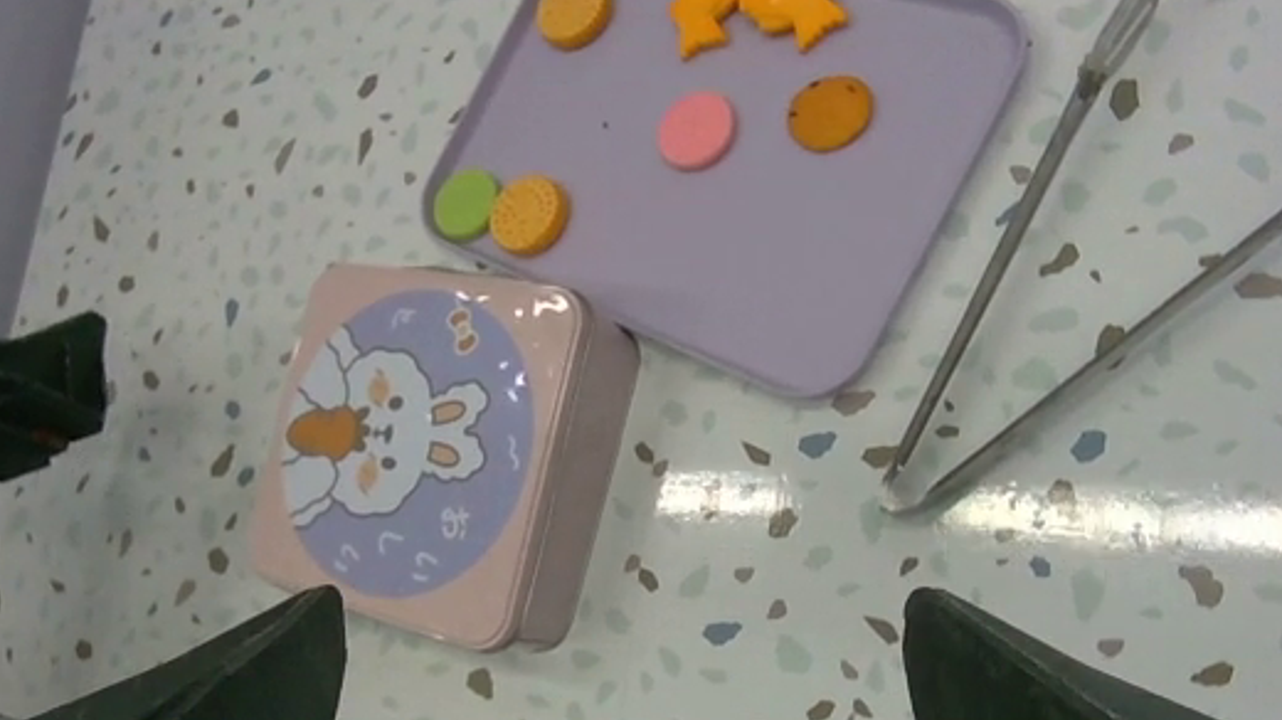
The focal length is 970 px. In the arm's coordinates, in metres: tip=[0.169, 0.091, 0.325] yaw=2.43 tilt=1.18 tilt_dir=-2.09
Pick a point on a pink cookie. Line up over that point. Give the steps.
Pink cookie: at (701, 122)
Where the gripper would land: (943, 703)
Offset right in the picture ≈ -0.098 m
Offset up in the picture ≈ 0.311 m
Picture right, in the arm's axes = (cos(yaw), sin(yaw)) = (cos(2.43), sin(2.43)) = (-0.757, 0.653)
Picture up, in the arm's axes = (-sin(yaw), cos(yaw)) = (-0.653, -0.757)
Move = offset right * picture right + offset up * picture up = -0.098 * (-0.757, 0.653) + 0.311 * (-0.653, -0.757) = (-0.129, -0.299) m
Goal = tip + move = (0.169, 0.091) + (-0.129, -0.299) = (0.040, -0.208) m
Distance to move = sqrt((-0.129)^2 + (-0.299)^2) = 0.326 m
Lined up to begin with (within 0.02 m)? 0.326 >= 0.02, so no
